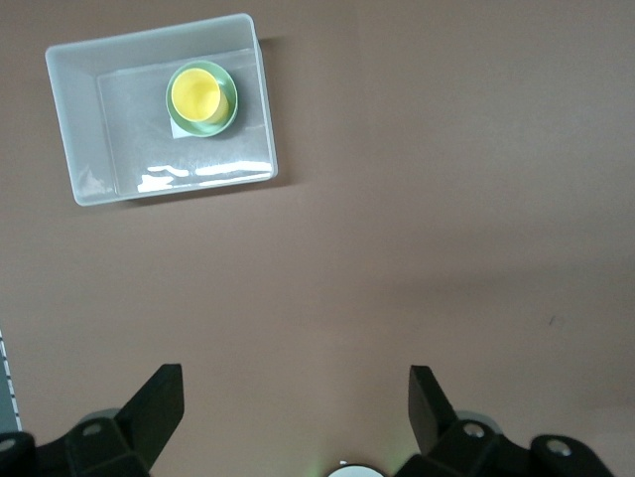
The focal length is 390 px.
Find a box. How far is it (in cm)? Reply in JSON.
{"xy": [159, 107], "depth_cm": 67.4}
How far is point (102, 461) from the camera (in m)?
0.09
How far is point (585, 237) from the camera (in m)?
0.66
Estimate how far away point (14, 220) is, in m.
0.71
